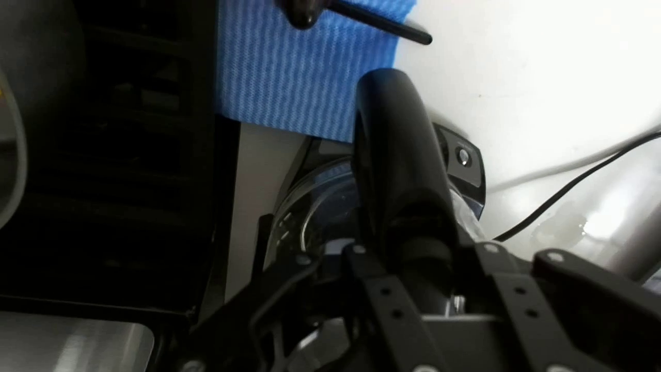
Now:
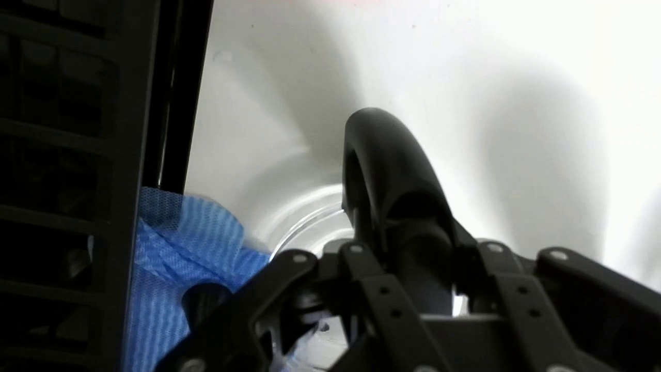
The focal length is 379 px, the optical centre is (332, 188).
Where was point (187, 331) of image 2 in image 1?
[278, 33]
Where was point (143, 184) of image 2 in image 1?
out of view
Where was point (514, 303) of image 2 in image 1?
on the gripper
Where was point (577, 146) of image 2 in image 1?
out of view
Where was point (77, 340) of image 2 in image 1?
[164, 31]
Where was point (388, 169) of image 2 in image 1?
moved
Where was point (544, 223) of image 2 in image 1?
out of view
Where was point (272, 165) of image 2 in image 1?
out of view
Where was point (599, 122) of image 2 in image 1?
out of view
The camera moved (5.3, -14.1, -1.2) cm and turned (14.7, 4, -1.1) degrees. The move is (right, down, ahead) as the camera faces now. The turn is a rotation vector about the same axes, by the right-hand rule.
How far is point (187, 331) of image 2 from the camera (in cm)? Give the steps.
In image 1: (278, 33)
Lens distortion: small
Corrected for the turn = (278, 33) rotated by (-14.7, -4, 1.1) degrees = (257, 136)
Disparity in y = 136 - 331 = -195 px
Pixels from centre = 136 - 188 = -52 px
Depth = (focal length * move down - pixels from centre * move ahead) / disparity = (379 * (-14.1) - (-52) * (-1.2)) / (-195) = (-5343.9 - 62.4) / (-195) = -5406.3 / (-195) = 27.7 cm
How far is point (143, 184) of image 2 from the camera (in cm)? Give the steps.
In image 1: out of view, so can't triangulate
Estimated depth: about 24.8 cm
